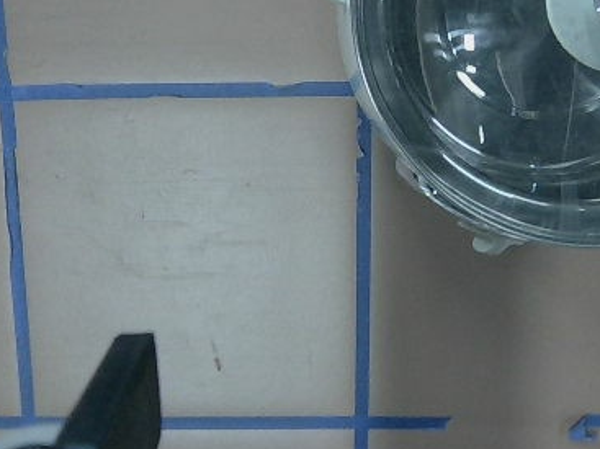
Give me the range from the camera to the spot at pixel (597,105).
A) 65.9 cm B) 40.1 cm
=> B) 40.1 cm
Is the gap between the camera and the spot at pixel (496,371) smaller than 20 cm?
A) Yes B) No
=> B) No
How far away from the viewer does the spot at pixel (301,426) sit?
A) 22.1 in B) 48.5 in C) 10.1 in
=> A) 22.1 in
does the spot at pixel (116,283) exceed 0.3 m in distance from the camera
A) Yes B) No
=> A) Yes
